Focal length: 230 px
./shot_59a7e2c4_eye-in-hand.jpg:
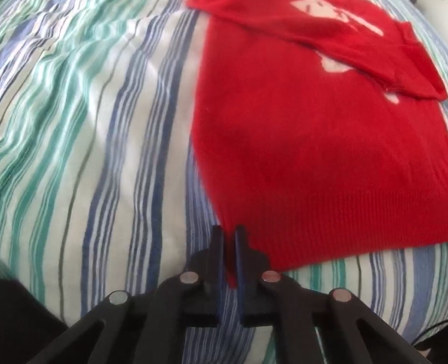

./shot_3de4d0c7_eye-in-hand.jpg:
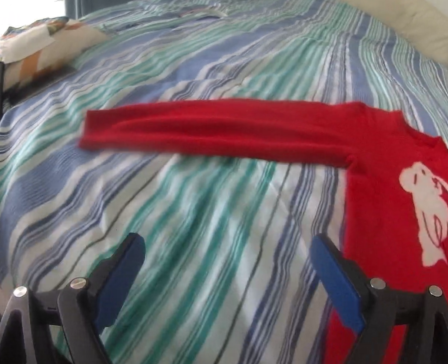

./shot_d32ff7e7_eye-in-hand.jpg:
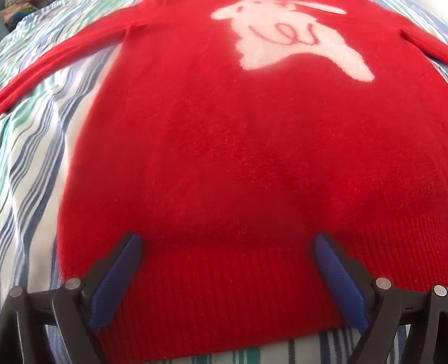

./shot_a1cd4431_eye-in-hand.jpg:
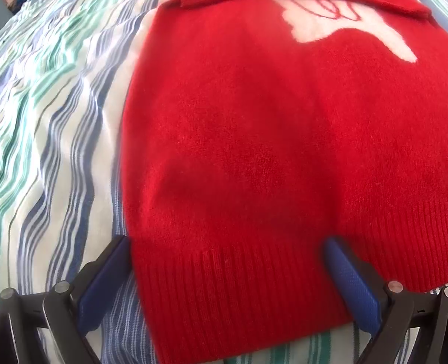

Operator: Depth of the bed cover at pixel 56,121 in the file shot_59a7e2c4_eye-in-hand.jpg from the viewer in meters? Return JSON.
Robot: {"result_m": 0.135}
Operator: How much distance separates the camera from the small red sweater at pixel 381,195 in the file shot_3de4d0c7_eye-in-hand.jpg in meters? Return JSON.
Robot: {"result_m": 0.223}
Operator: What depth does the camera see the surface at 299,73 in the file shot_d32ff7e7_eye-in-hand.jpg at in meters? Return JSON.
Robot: {"result_m": 0.143}
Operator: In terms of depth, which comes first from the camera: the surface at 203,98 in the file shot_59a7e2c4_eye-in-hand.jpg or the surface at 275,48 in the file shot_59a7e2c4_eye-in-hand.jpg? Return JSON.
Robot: {"result": "surface at 203,98 in the file shot_59a7e2c4_eye-in-hand.jpg"}
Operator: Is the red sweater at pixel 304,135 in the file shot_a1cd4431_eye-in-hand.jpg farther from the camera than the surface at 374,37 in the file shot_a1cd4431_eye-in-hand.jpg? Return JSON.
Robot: {"result": false}
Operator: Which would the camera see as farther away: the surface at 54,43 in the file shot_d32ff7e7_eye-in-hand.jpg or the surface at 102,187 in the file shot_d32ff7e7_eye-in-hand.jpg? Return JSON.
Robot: {"result": "surface at 54,43 in the file shot_d32ff7e7_eye-in-hand.jpg"}
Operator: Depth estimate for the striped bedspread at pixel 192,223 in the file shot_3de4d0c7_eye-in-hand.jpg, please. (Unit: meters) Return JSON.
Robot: {"result_m": 0.181}
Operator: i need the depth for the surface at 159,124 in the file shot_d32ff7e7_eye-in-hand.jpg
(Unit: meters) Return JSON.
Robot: {"result_m": 0.130}
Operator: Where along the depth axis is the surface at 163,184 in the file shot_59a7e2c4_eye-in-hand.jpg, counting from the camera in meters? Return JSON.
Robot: {"result_m": 0.134}
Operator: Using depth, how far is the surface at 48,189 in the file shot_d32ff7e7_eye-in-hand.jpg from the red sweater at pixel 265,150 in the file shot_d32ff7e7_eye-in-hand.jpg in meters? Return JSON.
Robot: {"result_m": 0.136}
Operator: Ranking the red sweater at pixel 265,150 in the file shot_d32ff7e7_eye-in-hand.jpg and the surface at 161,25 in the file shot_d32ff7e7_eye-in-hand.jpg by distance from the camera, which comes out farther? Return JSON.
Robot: {"result": "surface at 161,25 in the file shot_d32ff7e7_eye-in-hand.jpg"}
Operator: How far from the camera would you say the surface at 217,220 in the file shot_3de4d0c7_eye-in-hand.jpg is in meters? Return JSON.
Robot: {"result_m": 0.183}
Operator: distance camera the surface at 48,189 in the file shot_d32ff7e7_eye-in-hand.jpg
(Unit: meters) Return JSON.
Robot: {"result_m": 0.115}
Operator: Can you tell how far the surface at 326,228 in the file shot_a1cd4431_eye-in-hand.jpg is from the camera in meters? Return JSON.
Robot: {"result_m": 0.092}
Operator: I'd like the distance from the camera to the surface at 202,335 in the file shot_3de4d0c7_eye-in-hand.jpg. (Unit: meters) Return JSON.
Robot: {"result_m": 0.126}
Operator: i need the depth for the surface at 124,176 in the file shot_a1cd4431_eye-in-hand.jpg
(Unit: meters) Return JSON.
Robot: {"result_m": 0.107}
